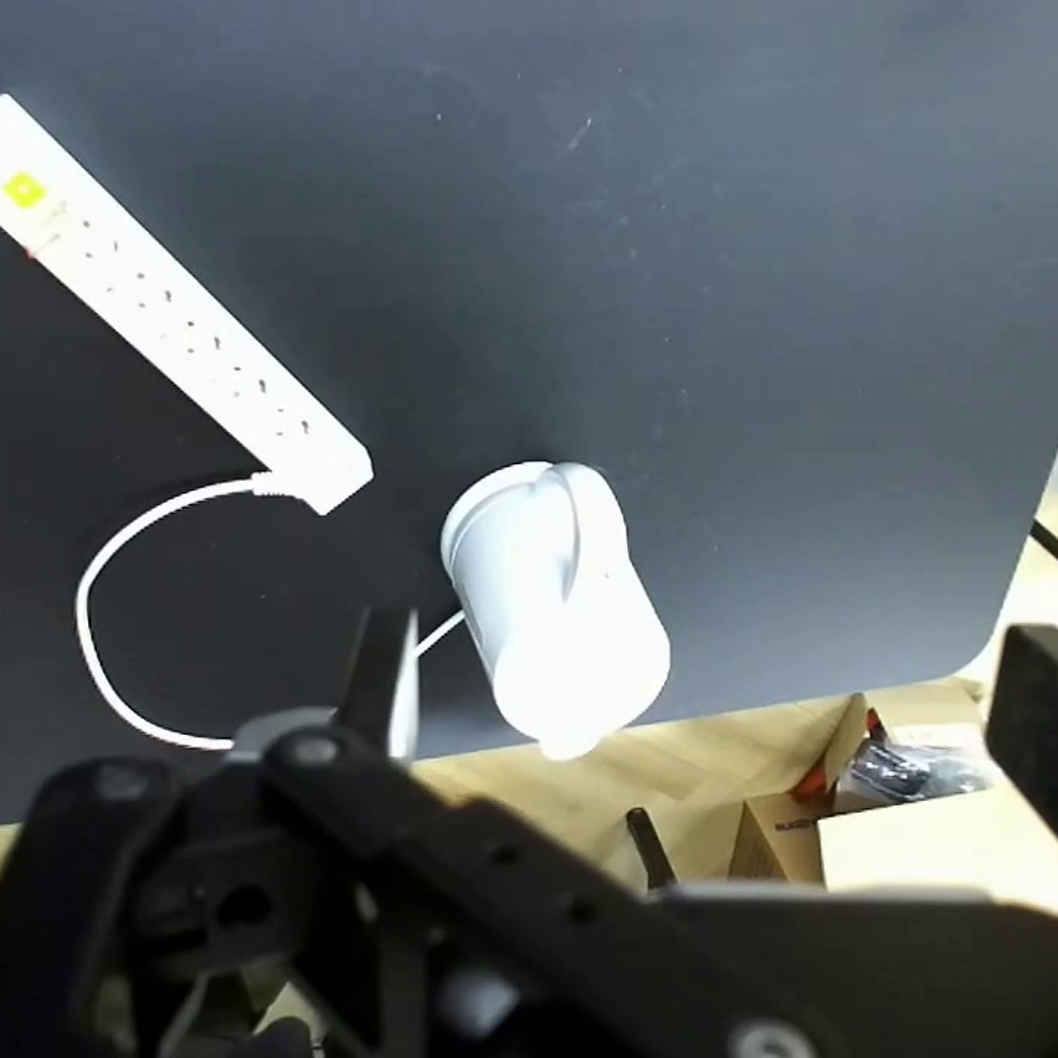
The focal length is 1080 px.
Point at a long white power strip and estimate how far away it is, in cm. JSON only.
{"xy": [13, 171], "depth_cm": 63.1}
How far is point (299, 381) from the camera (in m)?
0.752
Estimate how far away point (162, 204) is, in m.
0.666
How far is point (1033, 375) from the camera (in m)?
0.899
